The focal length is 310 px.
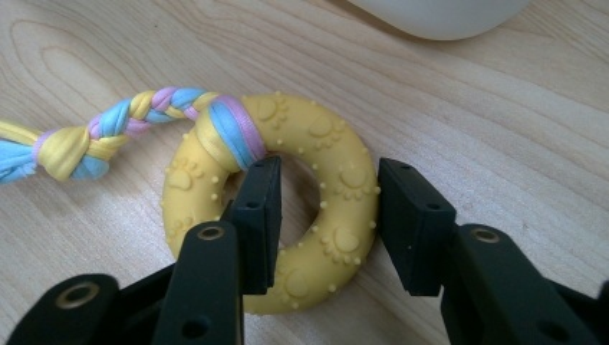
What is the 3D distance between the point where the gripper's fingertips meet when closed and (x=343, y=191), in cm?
1.9

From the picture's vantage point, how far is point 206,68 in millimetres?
127

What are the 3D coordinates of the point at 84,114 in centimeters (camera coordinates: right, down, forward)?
(-8.8, -2.3, 12.5)

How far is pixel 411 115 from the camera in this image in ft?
0.388

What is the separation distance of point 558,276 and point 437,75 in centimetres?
8.2

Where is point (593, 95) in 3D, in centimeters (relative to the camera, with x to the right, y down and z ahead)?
(10.9, -2.9, 11.7)

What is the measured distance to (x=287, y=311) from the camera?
9.0 cm

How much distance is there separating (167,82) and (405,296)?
0.396 ft

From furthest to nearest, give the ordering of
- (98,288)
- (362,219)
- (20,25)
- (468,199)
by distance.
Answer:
(20,25) → (468,199) → (362,219) → (98,288)

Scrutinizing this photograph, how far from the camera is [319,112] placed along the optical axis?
94 mm

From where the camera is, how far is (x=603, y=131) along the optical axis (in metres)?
0.114

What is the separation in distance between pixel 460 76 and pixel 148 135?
124mm

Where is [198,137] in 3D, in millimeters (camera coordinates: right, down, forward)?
(-30, -10, 88)

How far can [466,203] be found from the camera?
0.110 m

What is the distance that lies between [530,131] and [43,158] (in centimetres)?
16.8

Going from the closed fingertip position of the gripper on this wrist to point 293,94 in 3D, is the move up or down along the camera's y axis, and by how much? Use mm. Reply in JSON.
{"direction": "up", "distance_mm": 37}

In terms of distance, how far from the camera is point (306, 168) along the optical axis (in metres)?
0.115

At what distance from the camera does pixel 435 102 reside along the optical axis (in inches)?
4.69

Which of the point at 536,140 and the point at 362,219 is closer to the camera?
the point at 362,219

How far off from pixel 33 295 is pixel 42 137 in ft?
0.184

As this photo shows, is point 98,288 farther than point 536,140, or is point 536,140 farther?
point 536,140

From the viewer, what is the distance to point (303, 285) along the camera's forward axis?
9.1 cm

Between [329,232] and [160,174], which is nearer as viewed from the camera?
[329,232]

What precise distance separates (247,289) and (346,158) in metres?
0.046

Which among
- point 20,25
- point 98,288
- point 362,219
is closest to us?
point 98,288

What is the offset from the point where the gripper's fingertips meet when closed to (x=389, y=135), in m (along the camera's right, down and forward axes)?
(0.023, -0.020, 0.005)

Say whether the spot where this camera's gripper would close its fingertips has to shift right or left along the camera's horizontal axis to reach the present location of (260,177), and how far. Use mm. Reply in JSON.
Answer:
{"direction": "left", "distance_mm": 20}
